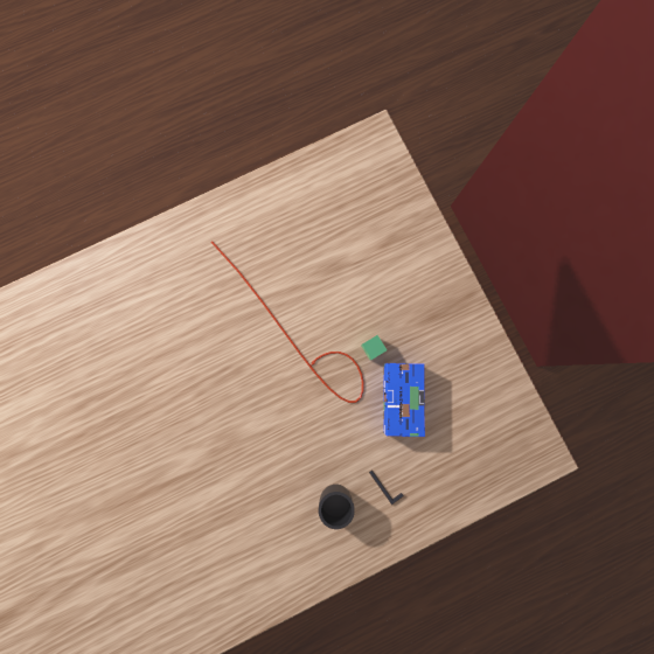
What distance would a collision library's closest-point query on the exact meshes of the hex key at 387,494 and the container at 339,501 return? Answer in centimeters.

3.4 centimeters

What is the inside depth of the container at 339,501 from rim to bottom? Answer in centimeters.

3.2 centimeters

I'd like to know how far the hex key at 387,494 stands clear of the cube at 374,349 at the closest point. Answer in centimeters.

13.8 centimeters

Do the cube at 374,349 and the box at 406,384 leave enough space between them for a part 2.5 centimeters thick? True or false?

false

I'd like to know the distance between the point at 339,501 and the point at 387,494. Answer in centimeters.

6.0 centimeters

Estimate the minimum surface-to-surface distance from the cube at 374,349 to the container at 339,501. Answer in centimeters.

16.0 centimeters

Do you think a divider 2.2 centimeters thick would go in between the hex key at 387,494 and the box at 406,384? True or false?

true

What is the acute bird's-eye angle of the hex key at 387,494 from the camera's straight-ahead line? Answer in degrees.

35 deg

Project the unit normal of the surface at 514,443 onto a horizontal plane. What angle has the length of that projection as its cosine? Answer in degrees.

90 deg

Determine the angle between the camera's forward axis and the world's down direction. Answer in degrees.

6 deg

